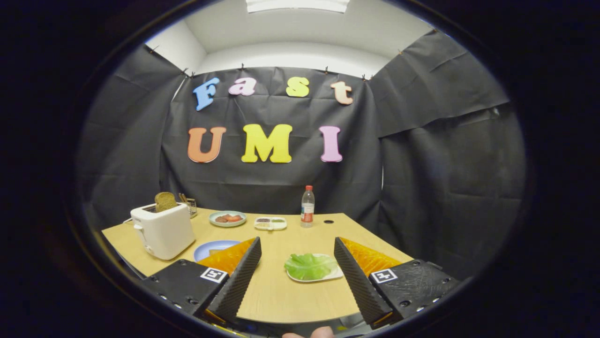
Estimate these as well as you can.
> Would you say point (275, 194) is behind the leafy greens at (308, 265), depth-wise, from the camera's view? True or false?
True
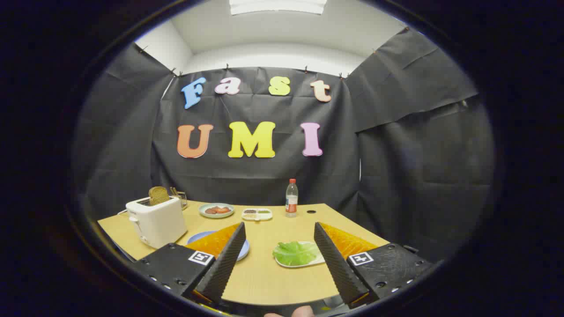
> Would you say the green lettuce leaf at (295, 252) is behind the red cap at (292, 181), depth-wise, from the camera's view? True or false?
False
